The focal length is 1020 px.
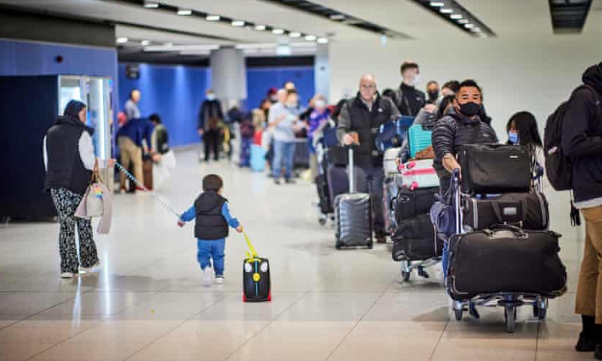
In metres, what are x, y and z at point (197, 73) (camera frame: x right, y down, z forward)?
(-4.33, -4.48, 42.58)

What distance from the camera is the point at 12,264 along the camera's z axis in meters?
10.9

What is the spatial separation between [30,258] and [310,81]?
34.4 meters

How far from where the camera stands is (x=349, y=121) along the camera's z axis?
462 inches

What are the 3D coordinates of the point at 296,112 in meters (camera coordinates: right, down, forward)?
(-0.10, -1.39, 20.71)

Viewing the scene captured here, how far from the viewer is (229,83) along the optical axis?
3315 centimetres

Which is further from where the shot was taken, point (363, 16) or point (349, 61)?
point (349, 61)

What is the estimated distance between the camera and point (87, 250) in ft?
33.3

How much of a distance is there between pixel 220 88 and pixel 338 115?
802 inches

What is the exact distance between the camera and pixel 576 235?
39.5ft

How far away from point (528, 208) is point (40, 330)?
3625 millimetres

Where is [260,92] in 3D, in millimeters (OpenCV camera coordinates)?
(-1788, -3913, 45488)

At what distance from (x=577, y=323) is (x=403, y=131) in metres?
4.18

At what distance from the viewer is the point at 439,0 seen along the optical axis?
1701 centimetres

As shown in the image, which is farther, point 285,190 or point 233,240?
point 285,190

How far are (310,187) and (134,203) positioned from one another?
4.11m

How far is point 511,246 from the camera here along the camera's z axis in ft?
22.2

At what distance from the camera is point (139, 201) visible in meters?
17.8

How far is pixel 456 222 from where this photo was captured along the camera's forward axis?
7347 mm

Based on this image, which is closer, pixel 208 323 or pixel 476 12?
pixel 208 323

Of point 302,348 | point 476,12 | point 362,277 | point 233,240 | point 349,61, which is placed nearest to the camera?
point 302,348

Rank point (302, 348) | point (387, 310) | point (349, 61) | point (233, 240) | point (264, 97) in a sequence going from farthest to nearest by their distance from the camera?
1. point (264, 97)
2. point (349, 61)
3. point (233, 240)
4. point (387, 310)
5. point (302, 348)

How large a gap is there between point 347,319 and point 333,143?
499cm
